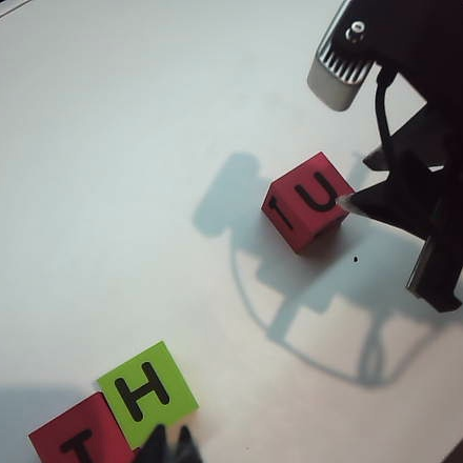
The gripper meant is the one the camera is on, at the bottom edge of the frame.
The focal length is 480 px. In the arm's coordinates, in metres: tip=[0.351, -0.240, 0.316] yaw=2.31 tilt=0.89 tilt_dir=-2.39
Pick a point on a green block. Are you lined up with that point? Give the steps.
Green block: at (146, 391)
Where the gripper would land if it went straight down: (201, 447)
Offset right in the image ≈ -0.037 m
Offset up in the image ≈ 0.034 m
Image right, in the arm's axes = (cos(yaw), sin(yaw)) = (cos(2.31), sin(2.31)) = (-0.674, 0.739)
Image up, in the arm's axes = (-sin(yaw), cos(yaw)) = (-0.739, -0.674)
Move = offset right × image right + offset up × image up = -0.037 × (-0.674, 0.739) + 0.034 × (-0.739, -0.674) = (0.000, -0.050) m
Goal = tip + move = (0.351, -0.240) + (0.000, -0.050) = (0.351, -0.290) m
Length of the move = √(0.000² + (-0.050)²) = 0.050 m
Lined up (within 0.02 m)? 0.050 ≥ 0.02, so no
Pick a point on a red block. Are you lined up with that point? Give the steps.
Red block: at (300, 207)
Where the gripper would land if it went straight down: (201, 447)
Offset right in the image ≈ 0.071 m
Offset up in the image ≈ 0.172 m
Image right, in the arm's axes = (cos(yaw), sin(yaw)) = (cos(2.31), sin(2.31)) = (-0.674, 0.739)
Image up, in the arm's axes = (-sin(yaw), cos(yaw)) = (-0.739, -0.674)
Move = offset right × image right + offset up × image up = 0.071 × (-0.674, 0.739) + 0.172 × (-0.739, -0.674) = (-0.175, -0.063) m
Goal = tip + move = (0.351, -0.240) + (-0.175, -0.063) = (0.176, -0.303) m
Length of the move = √((-0.175)² + (-0.063)²) = 0.186 m
Lined up (within 0.02 m)? 0.186 ≥ 0.02, so no
